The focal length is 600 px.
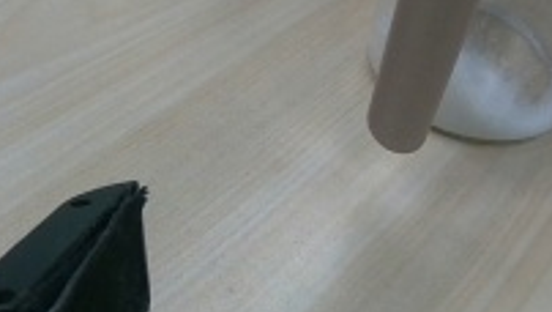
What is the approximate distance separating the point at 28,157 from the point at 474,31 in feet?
0.445

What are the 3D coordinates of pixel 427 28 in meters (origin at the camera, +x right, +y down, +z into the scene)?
(0.034, -0.028, 0.130)

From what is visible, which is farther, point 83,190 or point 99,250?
point 83,190

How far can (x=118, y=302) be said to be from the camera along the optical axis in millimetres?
86

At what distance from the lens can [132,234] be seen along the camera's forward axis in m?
0.092

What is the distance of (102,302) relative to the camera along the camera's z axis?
0.264 ft

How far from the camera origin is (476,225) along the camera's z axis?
6.82 inches

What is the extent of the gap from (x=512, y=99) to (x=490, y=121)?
0.033 ft

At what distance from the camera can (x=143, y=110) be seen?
0.648ft

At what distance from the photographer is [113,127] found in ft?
0.631

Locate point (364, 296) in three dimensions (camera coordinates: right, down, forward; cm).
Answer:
(2.4, 3.8, 15.8)

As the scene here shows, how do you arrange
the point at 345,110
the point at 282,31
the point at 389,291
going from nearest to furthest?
the point at 389,291, the point at 345,110, the point at 282,31

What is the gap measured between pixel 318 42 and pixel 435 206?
3.17 inches

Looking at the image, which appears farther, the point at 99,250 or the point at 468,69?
the point at 468,69

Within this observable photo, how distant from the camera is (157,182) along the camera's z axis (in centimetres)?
18.0

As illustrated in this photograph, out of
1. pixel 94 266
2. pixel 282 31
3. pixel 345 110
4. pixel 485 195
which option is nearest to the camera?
pixel 94 266

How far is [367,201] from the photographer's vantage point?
7.01 inches

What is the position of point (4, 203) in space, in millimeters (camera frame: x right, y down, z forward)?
(-76, 14, 173)

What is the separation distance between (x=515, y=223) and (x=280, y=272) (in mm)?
73

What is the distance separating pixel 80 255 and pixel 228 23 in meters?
0.163

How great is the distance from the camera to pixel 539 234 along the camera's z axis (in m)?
0.172

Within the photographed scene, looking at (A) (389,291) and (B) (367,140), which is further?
(B) (367,140)
